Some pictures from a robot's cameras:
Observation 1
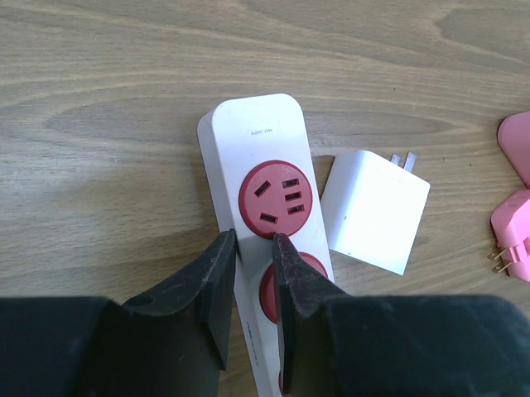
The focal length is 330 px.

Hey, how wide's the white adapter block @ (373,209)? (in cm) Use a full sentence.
To fit around the white adapter block @ (373,209), the fingers should spread 5.8 centimeters.
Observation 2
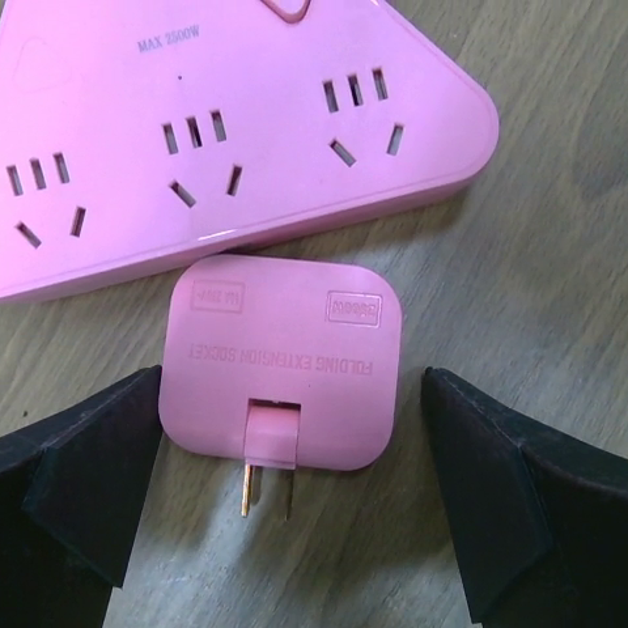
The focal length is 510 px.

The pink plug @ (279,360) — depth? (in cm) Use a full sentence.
The z-distance from the camera to the pink plug @ (279,360) is 13.8 centimeters.
